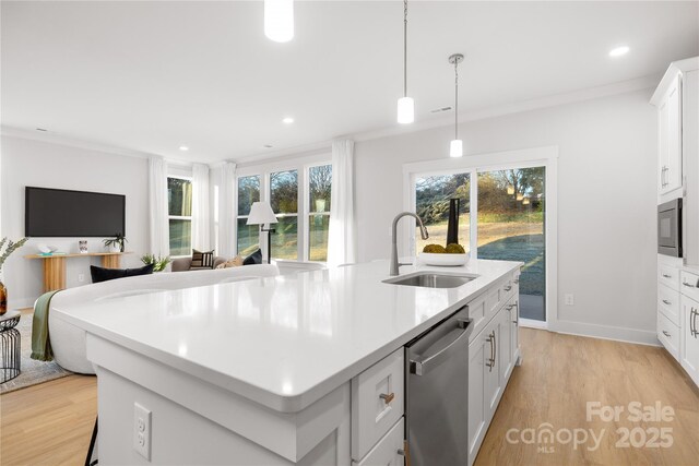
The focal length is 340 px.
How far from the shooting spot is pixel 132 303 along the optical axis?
1.15m

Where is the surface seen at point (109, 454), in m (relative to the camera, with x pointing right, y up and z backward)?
(-0.70, -0.64, -0.98)

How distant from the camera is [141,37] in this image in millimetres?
2617

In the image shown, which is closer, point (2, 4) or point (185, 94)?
point (2, 4)

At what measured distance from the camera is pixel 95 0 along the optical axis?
2.20 meters

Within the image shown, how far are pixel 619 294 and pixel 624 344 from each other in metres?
0.48

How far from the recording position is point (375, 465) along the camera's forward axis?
0.74 metres

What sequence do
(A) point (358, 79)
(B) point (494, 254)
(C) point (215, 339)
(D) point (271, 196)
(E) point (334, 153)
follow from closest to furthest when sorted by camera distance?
(C) point (215, 339) < (A) point (358, 79) < (B) point (494, 254) < (E) point (334, 153) < (D) point (271, 196)

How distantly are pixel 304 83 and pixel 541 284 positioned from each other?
11.3 feet

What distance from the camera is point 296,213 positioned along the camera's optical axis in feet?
20.3

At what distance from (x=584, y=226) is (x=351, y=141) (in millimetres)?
3284

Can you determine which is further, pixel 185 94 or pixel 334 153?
pixel 334 153

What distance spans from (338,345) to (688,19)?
3.43 m

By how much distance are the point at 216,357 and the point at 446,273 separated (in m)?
1.65

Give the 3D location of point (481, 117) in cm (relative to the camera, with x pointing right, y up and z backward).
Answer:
(162, 143, -416)

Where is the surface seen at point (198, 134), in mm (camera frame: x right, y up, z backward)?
(-2328, 1513, -5195)

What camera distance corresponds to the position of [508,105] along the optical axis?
3953mm

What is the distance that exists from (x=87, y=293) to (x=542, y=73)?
4.24m

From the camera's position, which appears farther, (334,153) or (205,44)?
(334,153)

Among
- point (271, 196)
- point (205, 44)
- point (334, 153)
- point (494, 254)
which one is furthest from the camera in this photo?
point (271, 196)

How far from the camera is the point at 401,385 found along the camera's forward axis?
0.85 meters

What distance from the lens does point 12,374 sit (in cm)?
257

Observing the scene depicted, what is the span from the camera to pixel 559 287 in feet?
12.1
